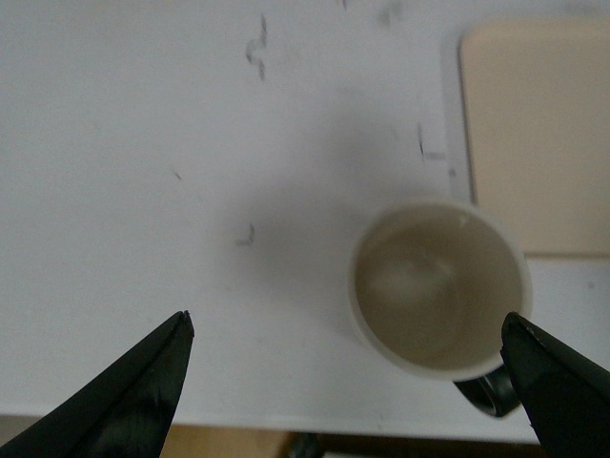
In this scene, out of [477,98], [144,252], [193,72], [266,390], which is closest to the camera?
[266,390]

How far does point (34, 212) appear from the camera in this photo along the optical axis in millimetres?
311

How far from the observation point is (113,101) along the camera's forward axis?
339 millimetres

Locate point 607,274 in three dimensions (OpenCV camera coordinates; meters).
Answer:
(0.223, 0.029, 0.278)

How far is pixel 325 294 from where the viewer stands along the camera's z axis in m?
0.28

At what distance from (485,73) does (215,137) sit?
241 mm

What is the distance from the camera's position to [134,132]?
32.8 centimetres

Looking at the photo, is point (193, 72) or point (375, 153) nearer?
point (375, 153)

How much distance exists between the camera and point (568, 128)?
0.31 m

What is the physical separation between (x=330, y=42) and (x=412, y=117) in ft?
0.35

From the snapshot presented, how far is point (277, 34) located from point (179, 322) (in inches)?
13.07

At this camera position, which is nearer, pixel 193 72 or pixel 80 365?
pixel 80 365

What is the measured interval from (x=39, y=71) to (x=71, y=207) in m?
0.15

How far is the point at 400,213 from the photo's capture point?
211 mm

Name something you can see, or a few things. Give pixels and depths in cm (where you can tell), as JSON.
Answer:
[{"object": "handle", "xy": [486, 393]}, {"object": "mug", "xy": [438, 287], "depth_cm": 27.4}]

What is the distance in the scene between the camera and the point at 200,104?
334 millimetres

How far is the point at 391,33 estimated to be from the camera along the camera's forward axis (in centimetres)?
34.7

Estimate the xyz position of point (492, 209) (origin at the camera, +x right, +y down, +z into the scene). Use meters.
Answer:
(0.146, -0.020, 0.296)
